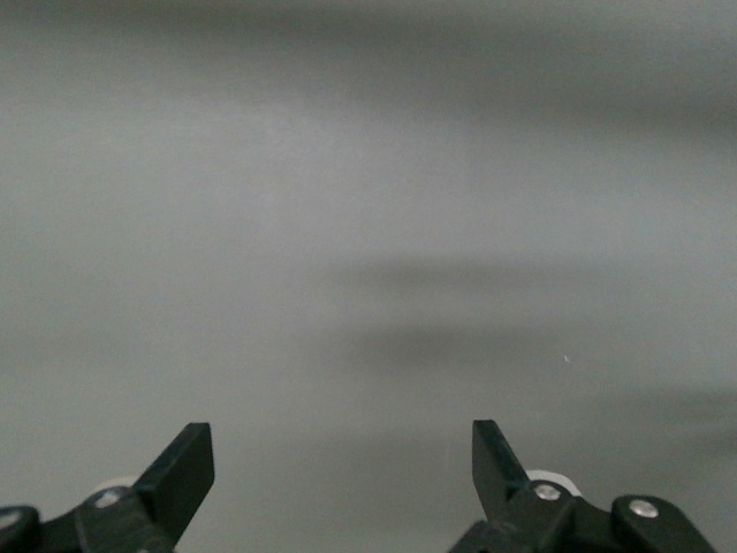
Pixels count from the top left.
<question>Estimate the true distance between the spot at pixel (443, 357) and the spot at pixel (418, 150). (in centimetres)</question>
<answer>~23.7 cm.</answer>
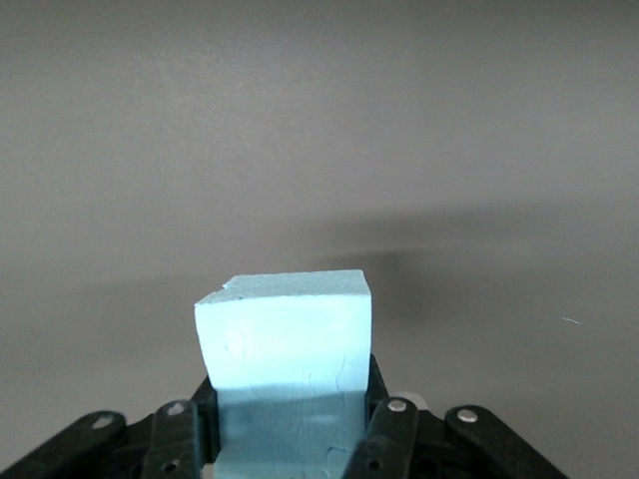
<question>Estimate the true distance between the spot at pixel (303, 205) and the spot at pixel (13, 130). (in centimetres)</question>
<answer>~25.2 cm.</answer>
